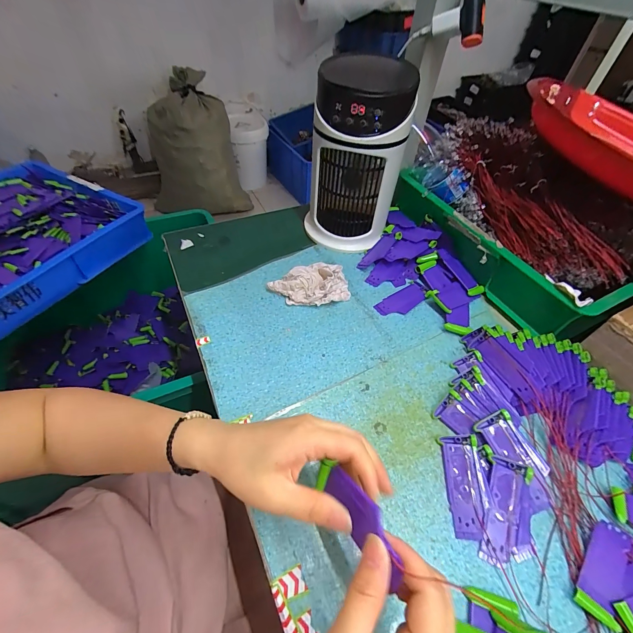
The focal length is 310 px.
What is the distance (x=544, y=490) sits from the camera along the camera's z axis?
298 mm

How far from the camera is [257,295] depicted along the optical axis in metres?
0.453

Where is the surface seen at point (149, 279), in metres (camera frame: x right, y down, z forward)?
(-0.454, -0.100, 0.853)

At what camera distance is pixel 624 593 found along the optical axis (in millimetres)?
252

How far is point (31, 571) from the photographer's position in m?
0.218

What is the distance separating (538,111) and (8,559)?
2.616ft

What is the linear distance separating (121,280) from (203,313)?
583 mm

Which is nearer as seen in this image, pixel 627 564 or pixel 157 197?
pixel 627 564

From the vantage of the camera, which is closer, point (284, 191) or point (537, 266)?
point (537, 266)

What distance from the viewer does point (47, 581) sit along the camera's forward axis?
22.4cm

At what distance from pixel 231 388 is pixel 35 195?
2.193 feet

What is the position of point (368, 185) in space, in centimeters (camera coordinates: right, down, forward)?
(7.6, -18.9, 45.2)

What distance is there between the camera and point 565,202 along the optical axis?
51.2 centimetres

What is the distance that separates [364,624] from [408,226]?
1.650 ft

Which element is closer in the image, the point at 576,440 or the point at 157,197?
the point at 576,440

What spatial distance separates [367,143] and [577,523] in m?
0.464

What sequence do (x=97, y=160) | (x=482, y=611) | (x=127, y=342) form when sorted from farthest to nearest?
(x=97, y=160)
(x=127, y=342)
(x=482, y=611)

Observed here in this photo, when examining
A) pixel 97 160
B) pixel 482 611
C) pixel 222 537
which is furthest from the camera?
pixel 97 160

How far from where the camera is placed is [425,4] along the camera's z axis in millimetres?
392

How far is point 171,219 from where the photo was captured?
2.546 ft

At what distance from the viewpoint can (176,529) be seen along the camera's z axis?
16.22 inches

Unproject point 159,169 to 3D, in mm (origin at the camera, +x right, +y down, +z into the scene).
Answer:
(-890, -834, 1777)

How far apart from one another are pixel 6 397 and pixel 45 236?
1.735 feet
